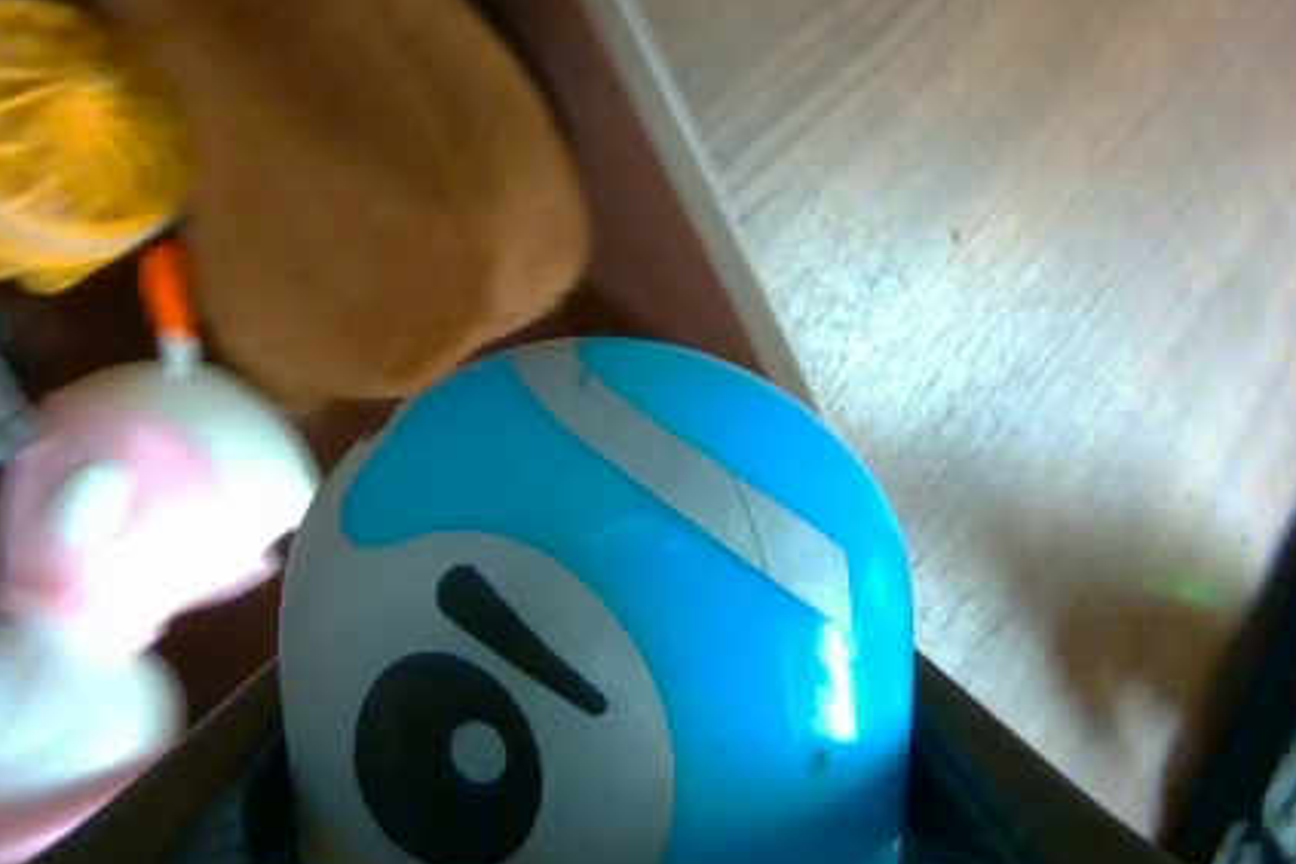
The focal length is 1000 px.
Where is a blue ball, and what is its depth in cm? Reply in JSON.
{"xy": [598, 657], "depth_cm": 6.7}
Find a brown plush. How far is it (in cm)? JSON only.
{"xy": [390, 231], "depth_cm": 20.0}
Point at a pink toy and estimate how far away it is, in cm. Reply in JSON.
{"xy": [157, 491], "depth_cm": 18.5}
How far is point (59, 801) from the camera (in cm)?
17.6
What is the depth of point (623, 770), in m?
0.066
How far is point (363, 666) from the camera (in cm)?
7.1
